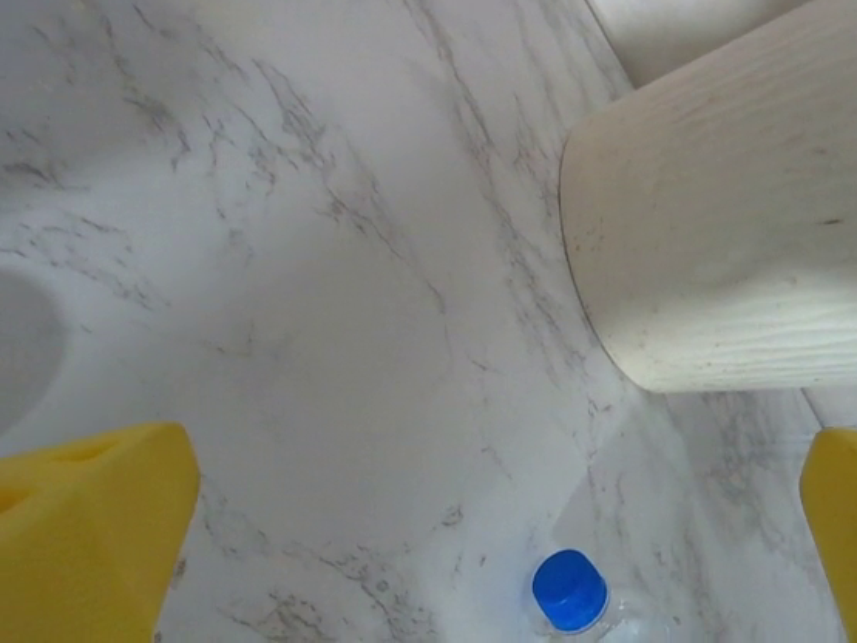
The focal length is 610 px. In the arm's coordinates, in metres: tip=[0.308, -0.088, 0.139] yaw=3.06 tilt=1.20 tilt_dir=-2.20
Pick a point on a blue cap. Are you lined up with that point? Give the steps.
Blue cap: at (569, 591)
Where the gripper would land, going straight down: (134, 481)
Offset right in the picture ≈ 0.173 m
Offset up in the picture ≈ -0.035 m
Picture right, in the arm's axes = (cos(yaw), sin(yaw)) = (cos(3.06), sin(3.06)) = (-0.997, 0.082)
Picture up, in the arm's axes = (-sin(yaw), cos(yaw)) = (-0.082, -0.997)
Move = offset right × picture right + offset up × picture up = 0.173 × (-0.997, 0.082) + (-0.035) × (-0.082, -0.997) = (-0.170, 0.049) m
Target = tip + move = (0.308, -0.088) + (-0.170, 0.049) = (0.138, -0.039) m
Length of the move = √((-0.170)² + 0.049²) = 0.177 m
Lined up (within 0.02 m)? 0.177 ≥ 0.02, so no
